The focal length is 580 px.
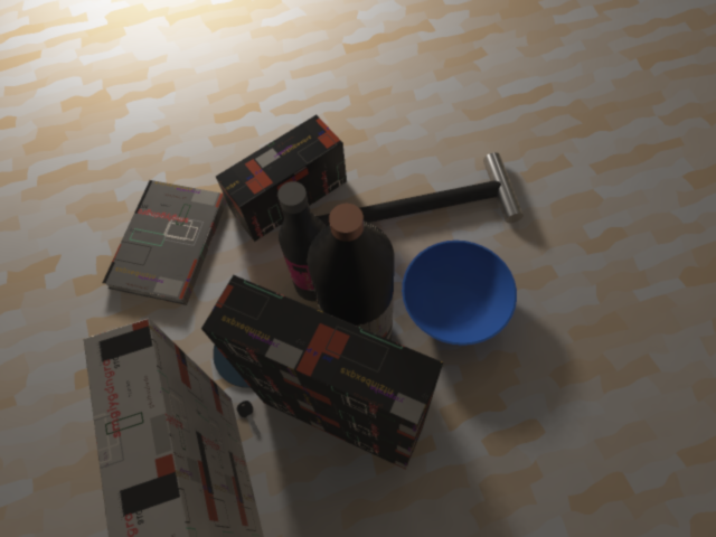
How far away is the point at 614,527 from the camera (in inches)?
26.71

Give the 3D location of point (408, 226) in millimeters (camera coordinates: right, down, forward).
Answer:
(76, -62, 863)

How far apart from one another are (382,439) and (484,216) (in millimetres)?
407

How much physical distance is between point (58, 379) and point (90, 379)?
0.365 meters

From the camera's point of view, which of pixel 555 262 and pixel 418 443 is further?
pixel 555 262

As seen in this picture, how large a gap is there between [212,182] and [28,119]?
0.357 meters

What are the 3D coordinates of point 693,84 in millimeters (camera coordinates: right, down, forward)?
(551, -303, 956)

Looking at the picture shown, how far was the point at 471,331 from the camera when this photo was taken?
0.777 m

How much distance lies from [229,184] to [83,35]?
20.84 inches

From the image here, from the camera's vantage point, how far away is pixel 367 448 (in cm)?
69.6

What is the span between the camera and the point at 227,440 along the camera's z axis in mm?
658

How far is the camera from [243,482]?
0.670 m

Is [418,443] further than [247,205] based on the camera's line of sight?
No

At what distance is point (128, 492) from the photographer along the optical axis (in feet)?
1.430

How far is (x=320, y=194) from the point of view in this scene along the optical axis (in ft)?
2.885

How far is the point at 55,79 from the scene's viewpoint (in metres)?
1.020

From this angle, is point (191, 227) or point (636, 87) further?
point (636, 87)
